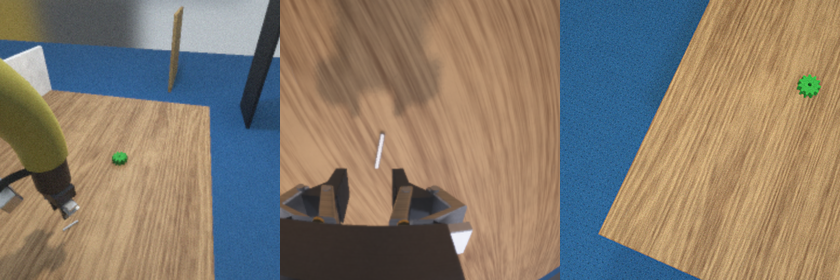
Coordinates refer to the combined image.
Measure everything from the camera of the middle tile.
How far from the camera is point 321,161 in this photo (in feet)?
0.599

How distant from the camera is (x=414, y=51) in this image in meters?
0.157

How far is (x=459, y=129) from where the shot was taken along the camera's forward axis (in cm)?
19.4

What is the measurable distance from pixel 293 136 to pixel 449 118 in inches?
6.12

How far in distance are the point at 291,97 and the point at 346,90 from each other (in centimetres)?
5.5

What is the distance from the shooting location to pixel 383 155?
0.627 feet

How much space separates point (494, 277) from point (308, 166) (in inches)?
18.33

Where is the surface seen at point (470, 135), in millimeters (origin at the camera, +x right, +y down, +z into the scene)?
(53, -4, 199)

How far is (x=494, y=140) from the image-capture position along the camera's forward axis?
0.681 ft

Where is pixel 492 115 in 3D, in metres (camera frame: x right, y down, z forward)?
(0.076, -0.025, 0.195)

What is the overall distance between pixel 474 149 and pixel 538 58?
4.97 inches

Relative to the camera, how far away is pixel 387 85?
16.5cm

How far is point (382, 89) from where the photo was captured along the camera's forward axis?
0.542ft

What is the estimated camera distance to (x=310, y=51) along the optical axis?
13.9 centimetres

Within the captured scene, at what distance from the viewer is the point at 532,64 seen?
0.591 ft

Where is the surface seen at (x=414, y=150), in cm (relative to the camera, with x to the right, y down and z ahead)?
(-0.5, 1.1, 19.5)
